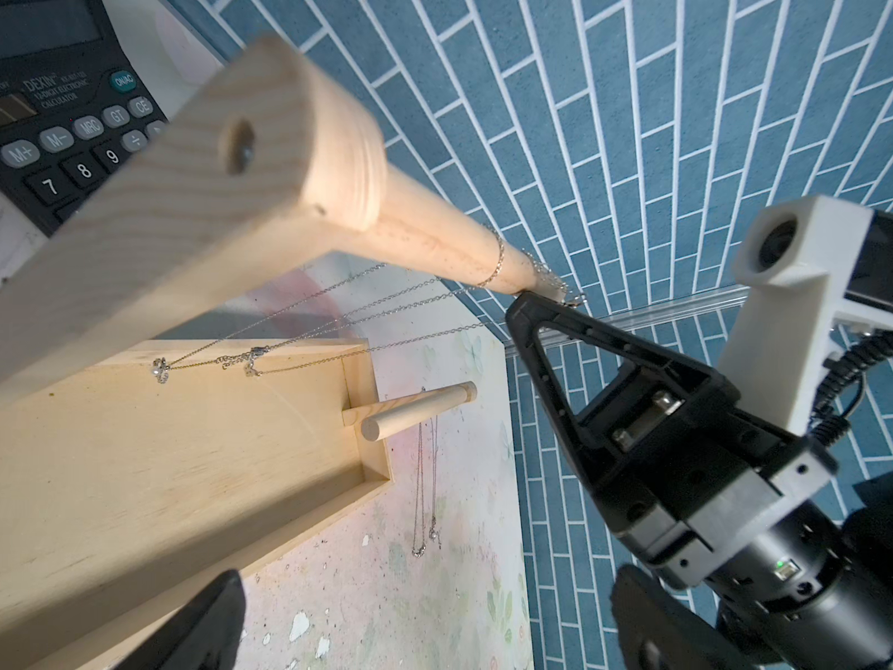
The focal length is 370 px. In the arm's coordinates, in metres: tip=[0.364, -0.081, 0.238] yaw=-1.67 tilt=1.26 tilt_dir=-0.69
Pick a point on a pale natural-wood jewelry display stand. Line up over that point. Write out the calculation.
Pale natural-wood jewelry display stand: at (96, 484)
Where the gripper would land: (64, 560)
Gap right in the picture ≈ 0.003 m
Gap up in the picture ≈ 0.036 m
Picture right, in the arm's axes = (cos(yaw), sin(yaw)) = (cos(-1.67), sin(-1.67)) = (-0.099, -0.995)
Picture up, in the arm's axes = (-sin(yaw), cos(yaw)) = (0.995, -0.099)
Move = gap right × picture right + gap up × picture up = 0.003 × (-0.099, -0.995) + 0.036 × (0.995, -0.099) = (0.036, -0.007) m
Target = tip + move = (0.364, -0.081) + (0.036, -0.007) = (0.400, -0.088) m
Distance to move = √(0.036² + (-0.007)²) = 0.037 m
Lined up to begin with (within 0.02 m)? 0.037 ≥ 0.02, so no
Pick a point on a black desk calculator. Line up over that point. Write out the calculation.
Black desk calculator: at (25, 89)
Where the gripper would land: (64, 560)
Gap right in the picture ≈ -0.094 m
Gap up in the picture ≈ 0.214 m
Picture right, in the arm's axes = (cos(yaw), sin(yaw)) = (cos(-1.67), sin(-1.67)) = (-0.099, -0.995)
Picture up, in the arm's axes = (-sin(yaw), cos(yaw)) = (0.995, -0.099)
Move = gap right × picture right + gap up × picture up = -0.094 × (-0.099, -0.995) + 0.214 × (0.995, -0.099) = (0.222, 0.072) m
Target = tip + move = (0.364, -0.081) + (0.222, 0.072) = (0.586, -0.009) m
Distance to move = √(0.222² + 0.072²) = 0.233 m
Lined up to begin with (within 0.02 m)? 0.233 ≥ 0.02, so no
